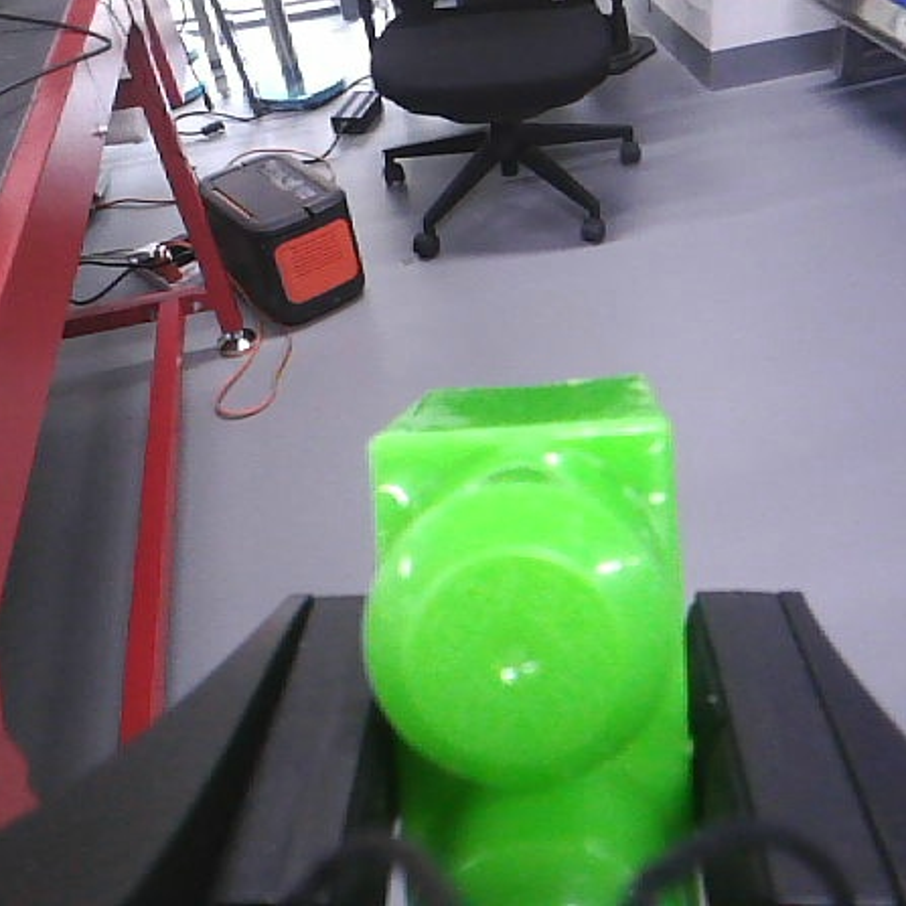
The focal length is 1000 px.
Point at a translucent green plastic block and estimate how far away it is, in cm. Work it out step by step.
Position in the image: (525, 661)
Opposite edges: (368, 651), (682, 638)
Size in the image = √((682 - 368)² + (651 - 638)²) = 314 px
True size ≈ 2.8 cm
Distance = focal length · true size / size in the image = 1000 · 2.8 / 314 = 8.9 cm
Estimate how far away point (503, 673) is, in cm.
8.5
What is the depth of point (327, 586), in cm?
153.8
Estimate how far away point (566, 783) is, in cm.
9.2
